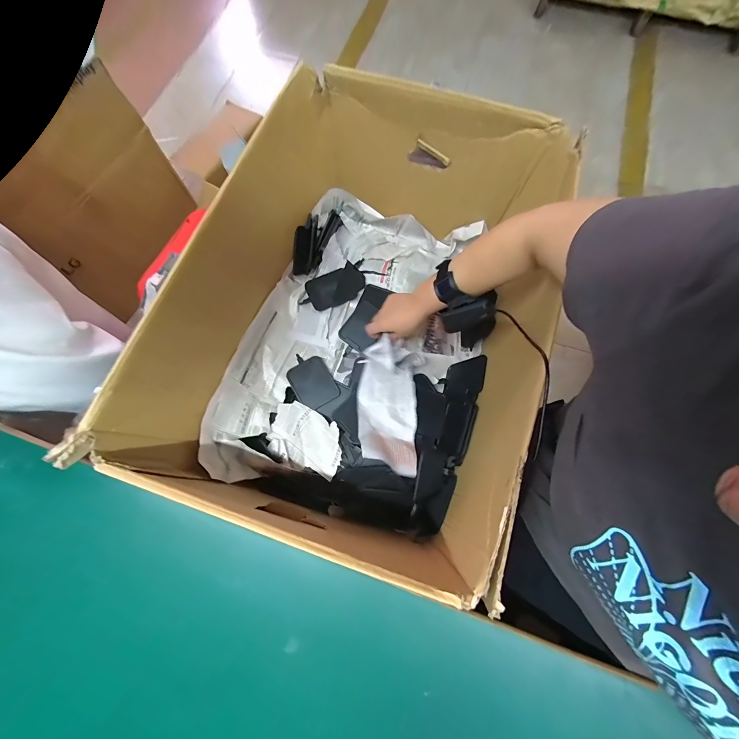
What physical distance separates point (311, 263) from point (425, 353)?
32.8 cm

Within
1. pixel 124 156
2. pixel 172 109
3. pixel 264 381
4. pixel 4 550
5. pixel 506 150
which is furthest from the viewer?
pixel 172 109

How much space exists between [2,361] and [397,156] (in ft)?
2.21

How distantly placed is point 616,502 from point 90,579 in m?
0.52

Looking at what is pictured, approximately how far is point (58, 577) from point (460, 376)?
63.6cm

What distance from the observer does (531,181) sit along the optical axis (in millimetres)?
551

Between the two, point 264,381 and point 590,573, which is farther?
point 264,381

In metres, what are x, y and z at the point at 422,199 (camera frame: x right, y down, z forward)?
(0.114, -0.363, 0.663)

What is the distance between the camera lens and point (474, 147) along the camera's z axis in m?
0.53

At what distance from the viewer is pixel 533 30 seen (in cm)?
185.4

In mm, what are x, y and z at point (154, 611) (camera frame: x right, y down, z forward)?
(-244, 275, 353)

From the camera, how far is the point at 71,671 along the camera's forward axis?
307 mm

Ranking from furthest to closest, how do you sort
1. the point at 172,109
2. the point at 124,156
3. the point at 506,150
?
the point at 172,109, the point at 124,156, the point at 506,150

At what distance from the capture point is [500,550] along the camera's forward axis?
0.28m

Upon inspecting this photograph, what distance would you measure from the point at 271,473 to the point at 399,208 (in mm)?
609

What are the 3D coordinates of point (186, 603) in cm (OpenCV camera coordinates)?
(-21.5, 27.5, 36.6)

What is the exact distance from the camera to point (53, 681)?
11.85 inches

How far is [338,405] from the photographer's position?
0.61m

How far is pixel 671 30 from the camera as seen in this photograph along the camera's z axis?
1.69m

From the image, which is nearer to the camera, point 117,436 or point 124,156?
point 117,436

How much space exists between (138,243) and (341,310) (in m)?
0.89

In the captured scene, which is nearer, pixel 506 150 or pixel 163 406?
pixel 163 406

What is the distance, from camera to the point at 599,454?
0.761 ft
